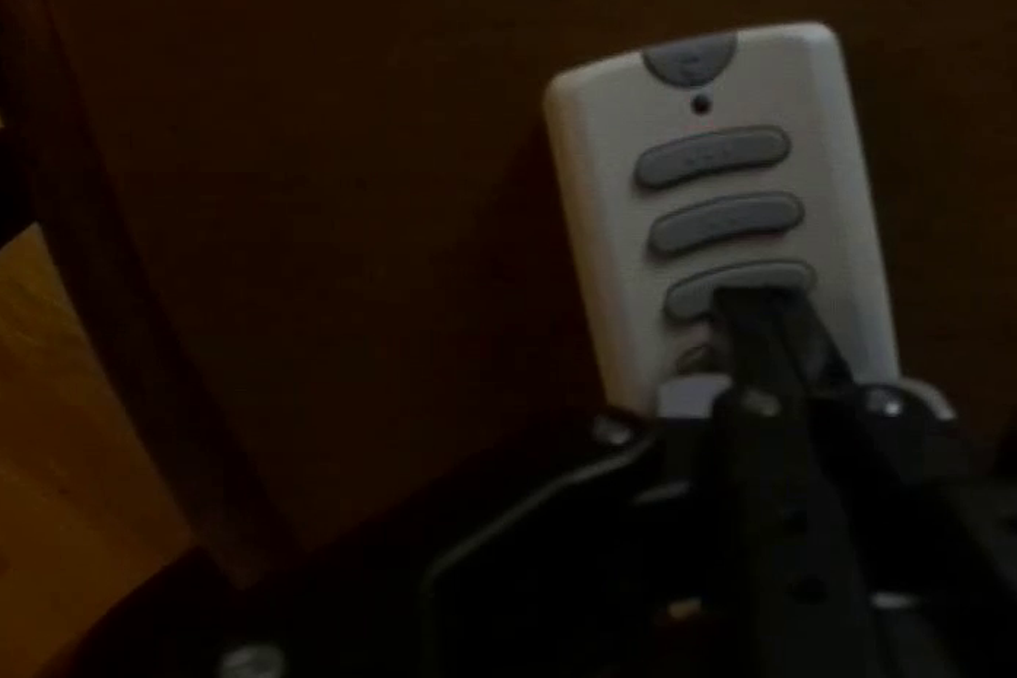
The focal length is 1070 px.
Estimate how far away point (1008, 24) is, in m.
0.194
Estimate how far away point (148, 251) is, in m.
0.198
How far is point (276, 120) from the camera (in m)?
0.196
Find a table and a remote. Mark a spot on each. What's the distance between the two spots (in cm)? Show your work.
Table: pixel (347, 92), depth: about 19.5 cm
Remote: pixel (720, 191), depth: about 17.6 cm
Offset in the image plane: about 6.8 cm
Depth offset = 19.5 - 17.6 = 1.9 cm
Total distance = sqrt(offset in the image plane^2 + depth offset^2) = sqrt(6.8^2 + 1.9^2) = 7.1 cm
